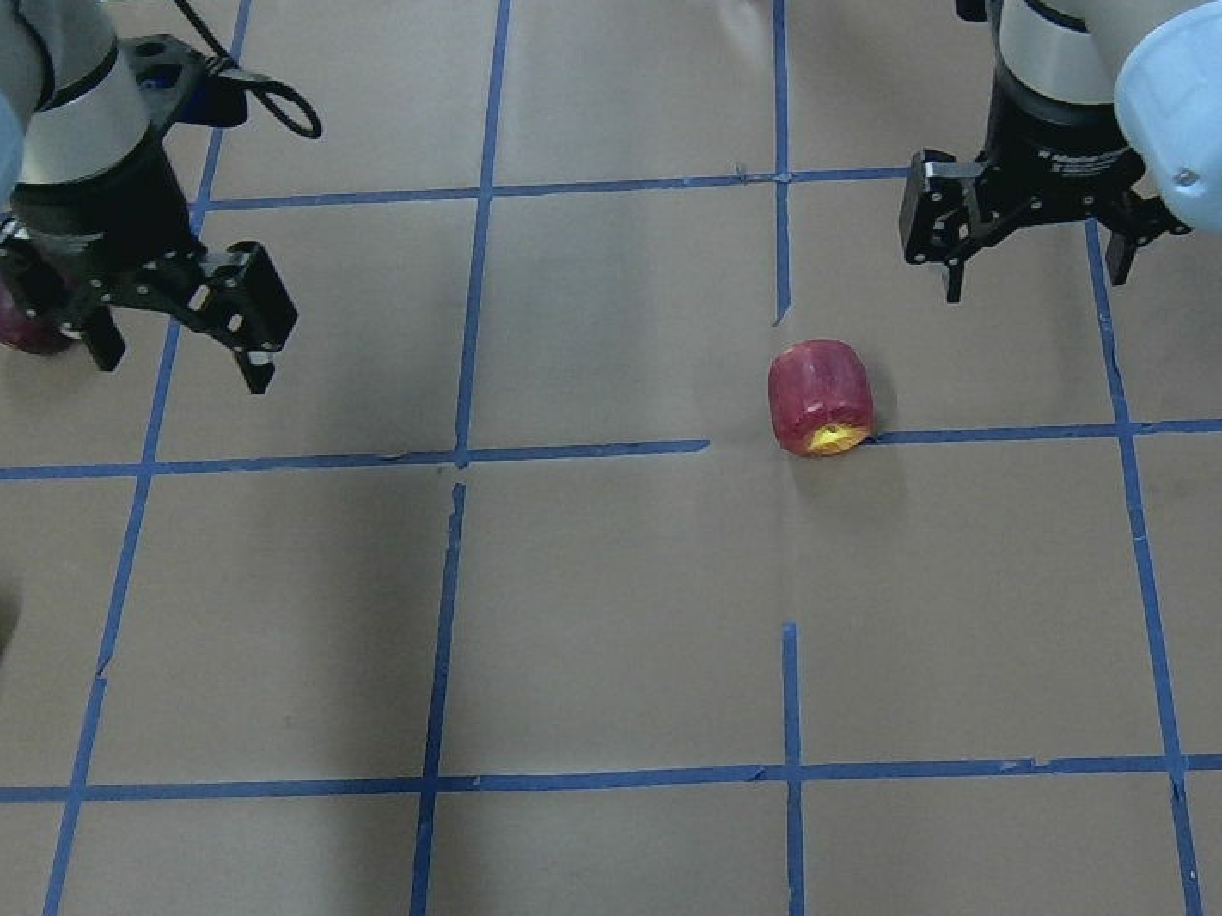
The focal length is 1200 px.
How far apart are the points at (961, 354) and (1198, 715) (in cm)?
30.5
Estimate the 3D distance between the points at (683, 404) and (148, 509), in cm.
40.5
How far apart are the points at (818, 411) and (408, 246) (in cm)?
38.9
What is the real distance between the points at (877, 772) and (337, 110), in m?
0.72
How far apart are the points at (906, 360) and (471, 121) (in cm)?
43.6
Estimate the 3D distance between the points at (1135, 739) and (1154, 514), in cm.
16.0
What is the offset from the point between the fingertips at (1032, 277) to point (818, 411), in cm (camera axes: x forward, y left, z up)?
14.6, 11.3, -7.0
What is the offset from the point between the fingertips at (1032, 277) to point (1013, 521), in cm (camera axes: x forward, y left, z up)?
16.9, -2.5, -14.6
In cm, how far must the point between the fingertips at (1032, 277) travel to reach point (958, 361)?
22.7
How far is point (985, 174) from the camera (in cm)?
58.5
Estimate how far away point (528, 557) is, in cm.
86.1
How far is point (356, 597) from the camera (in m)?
0.85
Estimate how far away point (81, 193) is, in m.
0.56
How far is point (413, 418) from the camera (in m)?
0.91
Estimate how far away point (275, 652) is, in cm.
83.7
